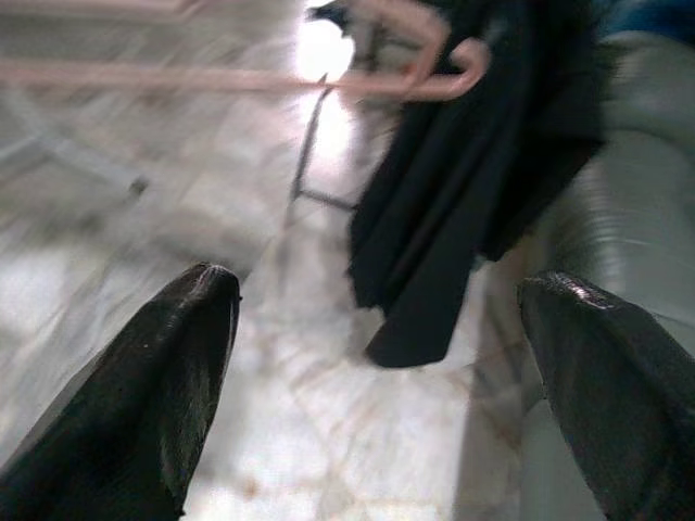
Question: how far away is the point at (214, 253) from the camera in this shot
Answer: The point at (214, 253) sits about 103.9cm away.

Question: Camera-to-point at (566, 395) range?
Answer: 8.4cm or so.

Question: Is the point at (666, 168) nearer than 36cm to the camera or not? Write 1 for yes and 0 for no.
Answer: 0

Question: what is distance of the point at (414, 405) to the camera
Answer: Depth: 89.4cm.

Question: What's the distance between the point at (414, 405) and the point at (418, 419)?
Answer: Somewhere around 2.8cm.

Question: Depth of the point at (418, 419) from the viewer?
Answer: Its depth is about 87.9cm.

Question: The point at (566, 395) and the point at (214, 253): distance?
Answer: ~101.8cm

Question: What is the distance between the camera and the point at (295, 265)?
Answer: Roughly 106.4cm.

